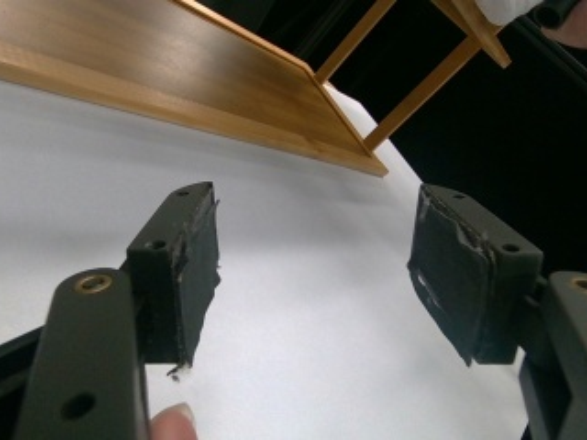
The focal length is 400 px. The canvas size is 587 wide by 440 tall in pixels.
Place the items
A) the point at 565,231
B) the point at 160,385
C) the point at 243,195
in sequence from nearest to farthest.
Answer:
the point at 160,385
the point at 243,195
the point at 565,231

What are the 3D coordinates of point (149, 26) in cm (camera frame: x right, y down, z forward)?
(-12.3, -16.5, 33.8)

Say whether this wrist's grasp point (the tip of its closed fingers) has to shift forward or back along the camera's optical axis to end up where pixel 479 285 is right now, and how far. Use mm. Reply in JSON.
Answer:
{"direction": "back", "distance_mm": 27}

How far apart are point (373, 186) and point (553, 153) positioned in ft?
3.02

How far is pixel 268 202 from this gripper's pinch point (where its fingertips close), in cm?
18.6

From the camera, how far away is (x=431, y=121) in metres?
1.33

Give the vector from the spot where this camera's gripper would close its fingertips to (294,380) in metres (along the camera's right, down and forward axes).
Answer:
(-0.004, 0.085, 0.092)

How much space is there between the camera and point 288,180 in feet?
1.10

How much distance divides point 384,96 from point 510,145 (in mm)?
522

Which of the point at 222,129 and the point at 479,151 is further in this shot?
the point at 479,151

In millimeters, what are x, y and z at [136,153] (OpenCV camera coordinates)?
(-91, -39, 230)

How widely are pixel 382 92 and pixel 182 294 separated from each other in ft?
5.20

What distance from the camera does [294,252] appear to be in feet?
0.90

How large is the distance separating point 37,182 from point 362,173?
1.195 feet

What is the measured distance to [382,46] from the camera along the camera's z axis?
1.53m

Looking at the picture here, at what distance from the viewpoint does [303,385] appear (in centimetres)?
20.1

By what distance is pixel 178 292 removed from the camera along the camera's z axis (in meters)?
0.08

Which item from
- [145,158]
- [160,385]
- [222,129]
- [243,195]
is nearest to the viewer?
[160,385]

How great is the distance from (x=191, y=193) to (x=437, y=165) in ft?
4.37

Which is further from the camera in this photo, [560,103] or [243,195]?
[560,103]

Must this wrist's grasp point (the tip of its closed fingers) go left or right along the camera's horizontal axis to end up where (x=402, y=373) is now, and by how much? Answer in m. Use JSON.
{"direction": "right", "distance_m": 0.069}

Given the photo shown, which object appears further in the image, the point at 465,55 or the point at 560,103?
the point at 560,103

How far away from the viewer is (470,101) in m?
1.26

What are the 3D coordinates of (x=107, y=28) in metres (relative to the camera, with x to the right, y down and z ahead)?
(-0.136, -0.140, 0.288)

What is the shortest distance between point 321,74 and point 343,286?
409 mm

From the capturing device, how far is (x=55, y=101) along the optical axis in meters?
0.21

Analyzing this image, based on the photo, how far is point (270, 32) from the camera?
1.87m
